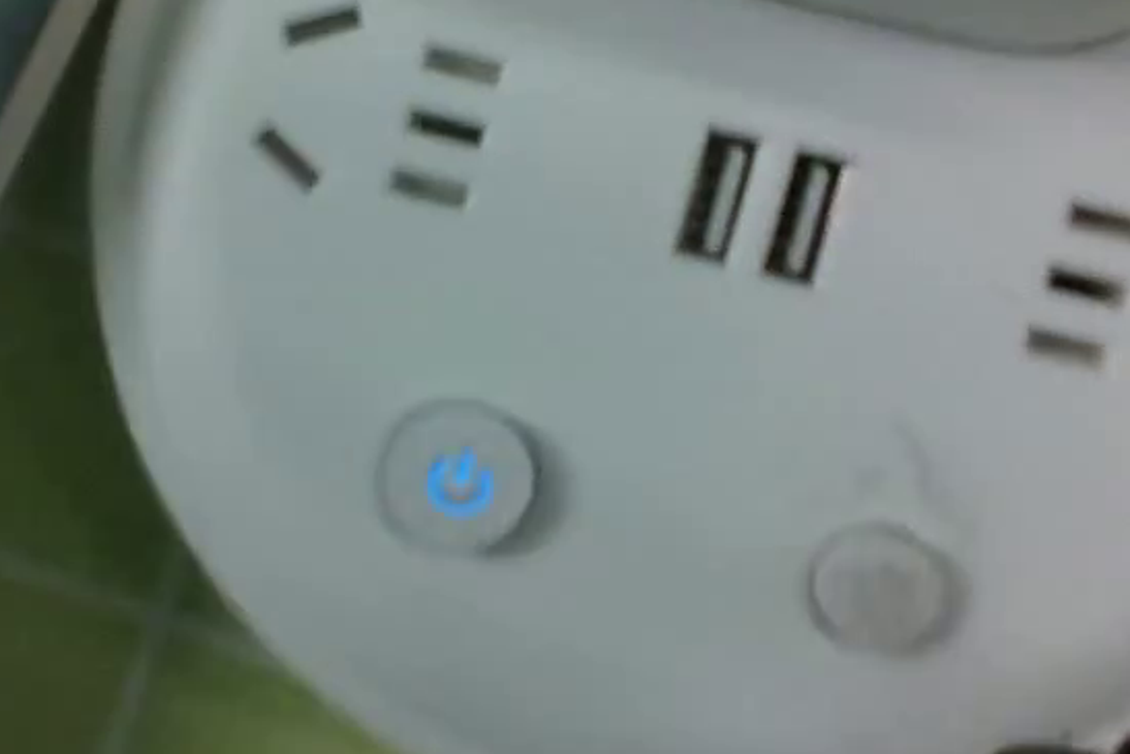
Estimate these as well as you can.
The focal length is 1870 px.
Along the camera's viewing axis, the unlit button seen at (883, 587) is 19 centimeters out.
